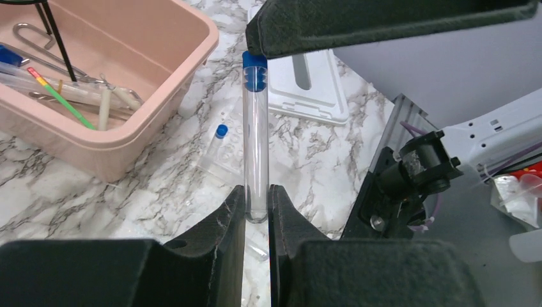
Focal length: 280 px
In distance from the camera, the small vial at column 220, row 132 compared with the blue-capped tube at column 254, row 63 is farther.
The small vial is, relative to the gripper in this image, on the left.
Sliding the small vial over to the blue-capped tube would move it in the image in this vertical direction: up.
